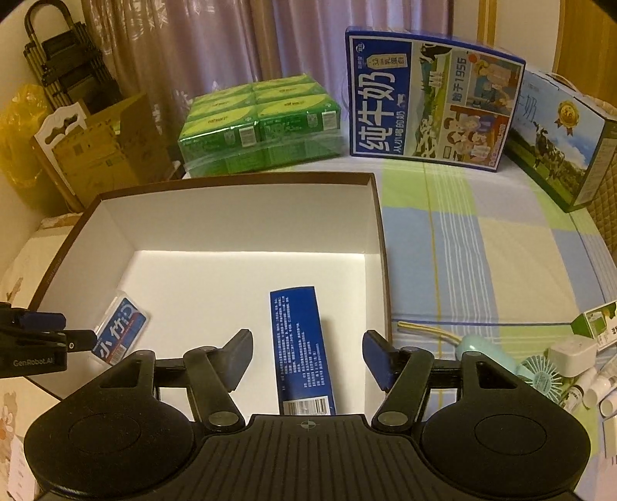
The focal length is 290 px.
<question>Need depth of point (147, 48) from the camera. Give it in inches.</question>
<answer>Its depth is about 40.3 inches.</answer>
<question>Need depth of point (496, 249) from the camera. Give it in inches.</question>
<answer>Its depth is about 13.0 inches.</answer>
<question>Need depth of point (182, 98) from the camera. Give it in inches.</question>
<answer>Its depth is about 51.1 inches.</answer>
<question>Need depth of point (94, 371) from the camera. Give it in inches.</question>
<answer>Its depth is about 10.5 inches.</answer>
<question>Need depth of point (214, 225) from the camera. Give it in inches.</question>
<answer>Its depth is about 12.9 inches.</answer>
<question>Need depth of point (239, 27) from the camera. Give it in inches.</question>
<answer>Its depth is about 38.6 inches.</answer>
